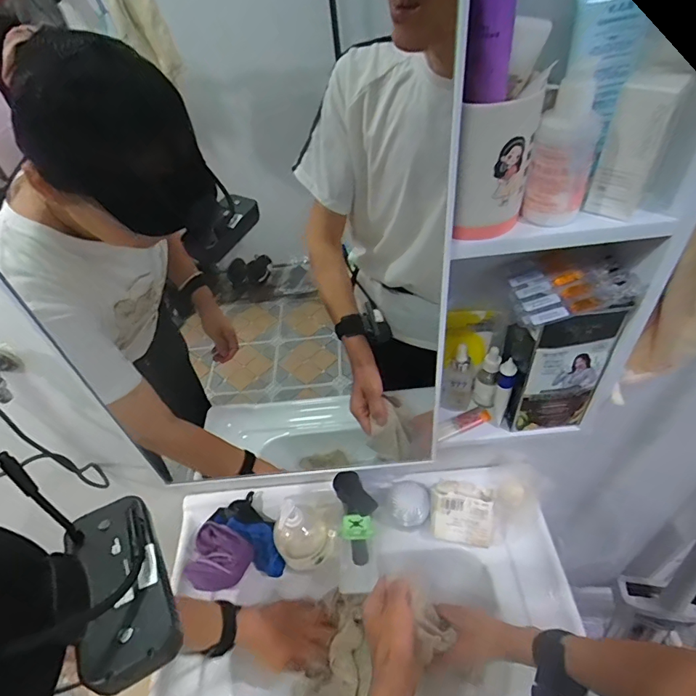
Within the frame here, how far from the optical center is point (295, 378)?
1985 millimetres

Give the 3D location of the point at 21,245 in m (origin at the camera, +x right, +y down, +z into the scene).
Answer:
(-0.409, -0.129, 0.571)

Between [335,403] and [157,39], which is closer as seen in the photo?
[335,403]

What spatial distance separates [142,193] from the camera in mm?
490

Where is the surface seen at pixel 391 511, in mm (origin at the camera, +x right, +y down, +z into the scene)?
(70, 266, 741)

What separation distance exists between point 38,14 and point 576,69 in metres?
2.12

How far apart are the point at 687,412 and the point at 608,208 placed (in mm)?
528

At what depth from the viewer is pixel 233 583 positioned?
0.73 metres

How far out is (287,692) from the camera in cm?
66.3

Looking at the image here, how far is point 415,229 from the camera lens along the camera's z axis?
0.72m

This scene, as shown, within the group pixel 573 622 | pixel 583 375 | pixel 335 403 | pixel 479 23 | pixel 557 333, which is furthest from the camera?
pixel 335 403

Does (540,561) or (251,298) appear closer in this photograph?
(540,561)

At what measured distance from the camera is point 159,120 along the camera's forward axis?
0.48 metres

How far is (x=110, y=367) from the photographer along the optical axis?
0.63 meters

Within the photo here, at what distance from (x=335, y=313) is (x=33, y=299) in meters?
0.42

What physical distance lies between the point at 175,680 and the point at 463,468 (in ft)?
1.75

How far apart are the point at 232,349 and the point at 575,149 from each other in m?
0.85

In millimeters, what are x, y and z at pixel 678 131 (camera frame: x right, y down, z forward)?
(230, -151, 317)

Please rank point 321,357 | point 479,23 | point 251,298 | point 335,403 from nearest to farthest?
point 479,23 < point 335,403 < point 321,357 < point 251,298

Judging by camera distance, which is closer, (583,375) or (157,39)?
(583,375)

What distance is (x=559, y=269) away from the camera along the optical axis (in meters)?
0.44

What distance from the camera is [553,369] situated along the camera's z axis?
0.48 metres

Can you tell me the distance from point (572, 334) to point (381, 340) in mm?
372
